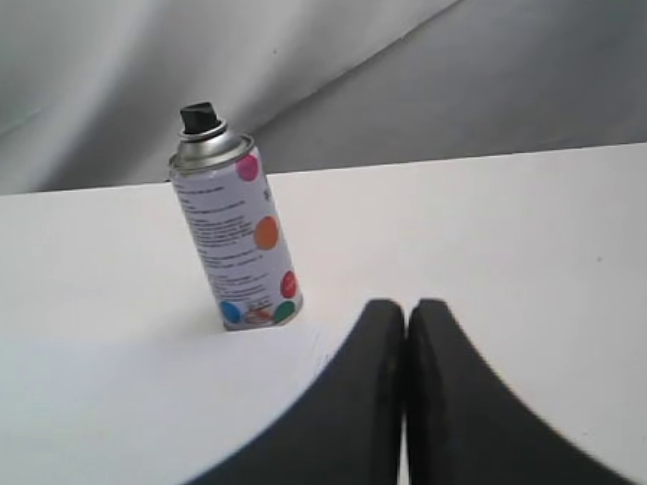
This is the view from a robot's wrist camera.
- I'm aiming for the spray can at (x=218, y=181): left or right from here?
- Hmm, left.
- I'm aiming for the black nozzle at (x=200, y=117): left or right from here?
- Hmm, left.
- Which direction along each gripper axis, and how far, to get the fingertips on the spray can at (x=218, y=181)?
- Move 112 mm left, 81 mm down and 331 mm forward.
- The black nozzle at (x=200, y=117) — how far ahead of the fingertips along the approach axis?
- About 350 mm.
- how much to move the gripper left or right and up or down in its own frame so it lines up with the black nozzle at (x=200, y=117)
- It's 125 mm left and 45 mm down.
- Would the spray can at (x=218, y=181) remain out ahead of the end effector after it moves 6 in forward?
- Yes.
